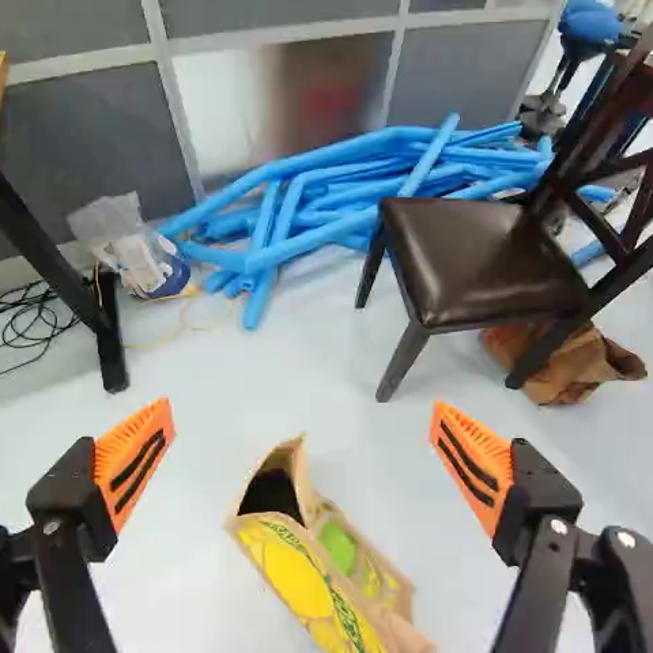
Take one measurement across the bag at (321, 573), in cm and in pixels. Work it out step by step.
Actual size: about 21.4 cm
Opposite edges: (284, 602), (364, 541)
Size in the image = sqrt((364 - 284)^2 + (602 - 541)^2) = 101 px
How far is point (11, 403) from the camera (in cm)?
98.7
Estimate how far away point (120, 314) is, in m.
1.182
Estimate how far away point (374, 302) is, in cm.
124.2
